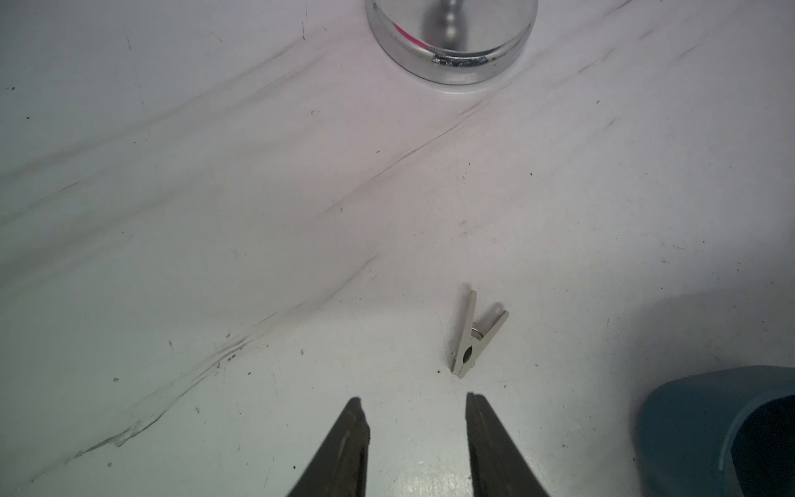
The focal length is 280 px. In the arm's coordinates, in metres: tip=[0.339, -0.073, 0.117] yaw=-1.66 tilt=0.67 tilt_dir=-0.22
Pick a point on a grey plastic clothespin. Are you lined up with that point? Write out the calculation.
Grey plastic clothespin: pixel (476, 338)
Spot straight below the gripper: (391, 355)
Error right in the image ≈ 0.058 m
Error up in the image ≈ 0.010 m
Image right, in the arm's axes = (cos(yaw), sin(yaw)) = (cos(-1.66), sin(-1.66)) = (-0.089, -0.996)
Image up, in the arm's axes = (-sin(yaw), cos(yaw)) = (0.996, -0.089)
Move = error right × image right + error up × image up = 0.058 × (-0.089, -0.996) + 0.010 × (0.996, -0.089) = (0.005, -0.059) m
Target = tip + move = (0.339, -0.073) + (0.005, -0.059) = (0.344, -0.132) m
Distance to move = √(0.005² + (-0.059)²) = 0.059 m
Lined up (within 0.02 m)? 0.059 ≥ 0.02, so no
